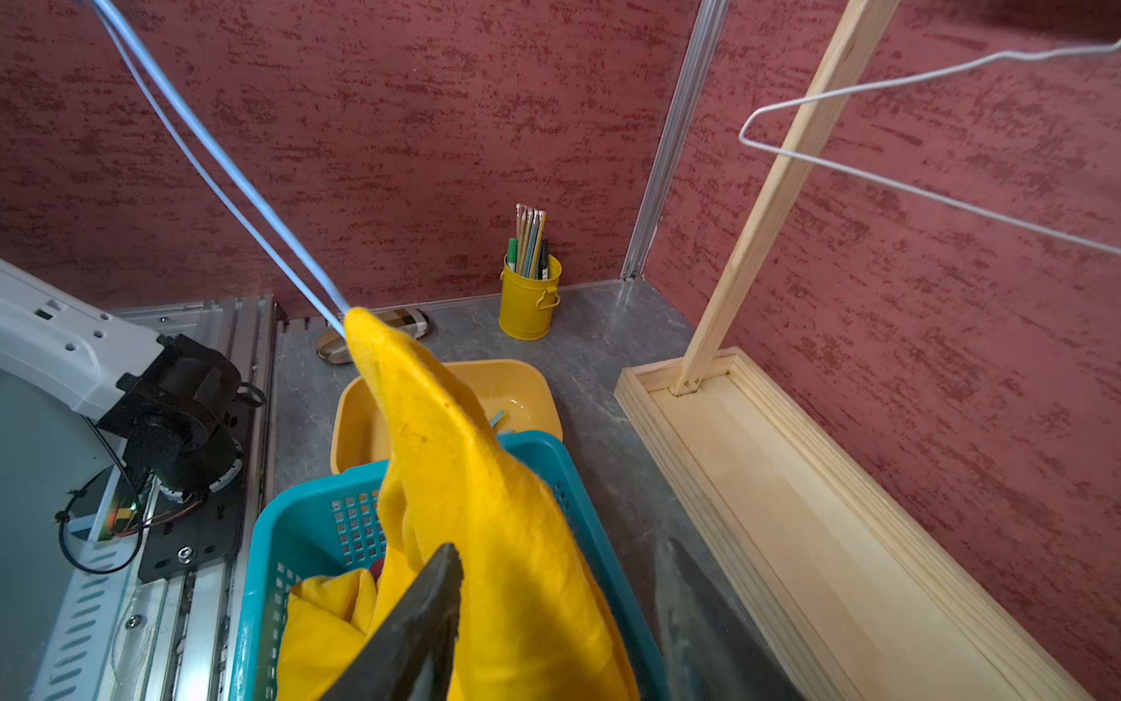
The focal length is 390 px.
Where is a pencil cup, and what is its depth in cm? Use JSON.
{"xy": [531, 298], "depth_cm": 62.3}
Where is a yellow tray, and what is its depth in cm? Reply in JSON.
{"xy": [508, 385], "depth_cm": 54.9}
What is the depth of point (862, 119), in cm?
49.8
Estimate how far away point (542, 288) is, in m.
0.61
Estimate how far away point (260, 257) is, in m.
0.61
